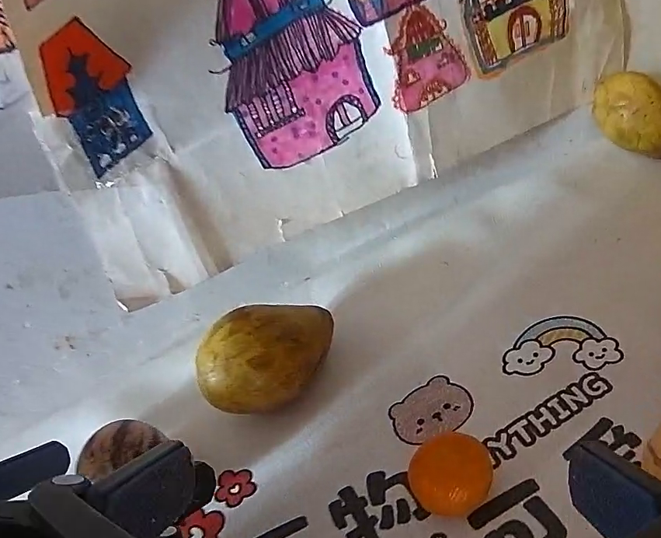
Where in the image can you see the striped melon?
(121, 444)

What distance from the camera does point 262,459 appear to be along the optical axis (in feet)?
0.89

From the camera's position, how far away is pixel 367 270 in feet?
1.15

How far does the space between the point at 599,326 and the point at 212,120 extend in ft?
0.73

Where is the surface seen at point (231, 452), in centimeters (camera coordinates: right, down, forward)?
(-5.1, 9.1, 28.0)

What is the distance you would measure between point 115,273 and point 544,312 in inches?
8.99

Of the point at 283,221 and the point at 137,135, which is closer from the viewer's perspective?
the point at 137,135

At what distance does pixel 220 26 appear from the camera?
0.882 feet

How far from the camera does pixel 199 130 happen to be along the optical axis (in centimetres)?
29.5

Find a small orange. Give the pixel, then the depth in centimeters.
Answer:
(450,473), 21.1 centimeters

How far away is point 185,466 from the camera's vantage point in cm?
11.9

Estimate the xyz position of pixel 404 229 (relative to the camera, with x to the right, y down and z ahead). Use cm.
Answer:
(4.6, -2.5, 36.7)

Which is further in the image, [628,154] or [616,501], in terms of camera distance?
[628,154]

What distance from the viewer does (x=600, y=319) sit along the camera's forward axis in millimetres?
271

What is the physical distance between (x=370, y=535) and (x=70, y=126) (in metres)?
0.24

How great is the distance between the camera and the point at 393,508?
0.758 feet

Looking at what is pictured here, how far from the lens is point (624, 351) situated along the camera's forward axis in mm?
252

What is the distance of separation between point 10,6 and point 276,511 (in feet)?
0.85

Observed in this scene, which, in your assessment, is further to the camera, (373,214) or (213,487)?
(373,214)
